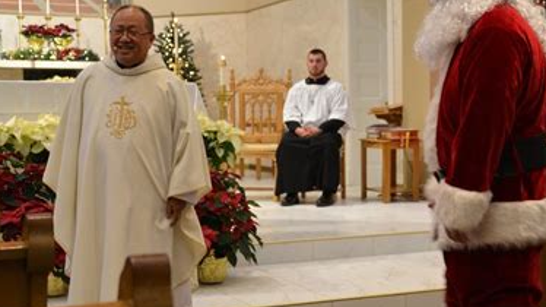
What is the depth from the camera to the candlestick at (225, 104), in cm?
665.2
